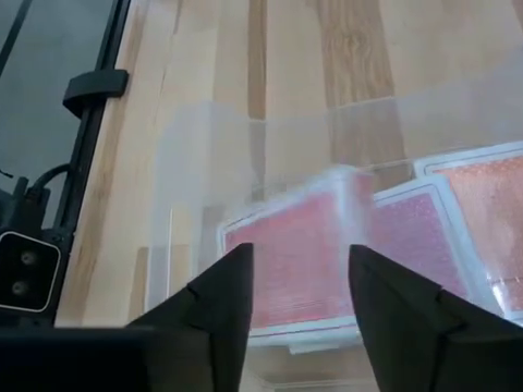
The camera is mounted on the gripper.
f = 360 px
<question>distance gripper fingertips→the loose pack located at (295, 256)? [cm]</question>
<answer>5.4</answer>
